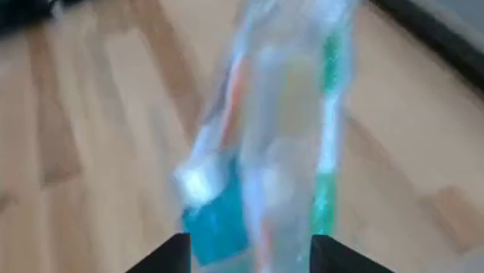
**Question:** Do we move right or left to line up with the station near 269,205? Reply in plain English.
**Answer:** Right for the station near 269,205.

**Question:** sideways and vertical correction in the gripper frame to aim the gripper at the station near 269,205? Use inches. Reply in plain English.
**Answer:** Move 0.6 inches to the right and 0.8 inches down.

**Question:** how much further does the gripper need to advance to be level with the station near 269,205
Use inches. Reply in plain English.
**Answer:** Close to 3.0 inches.

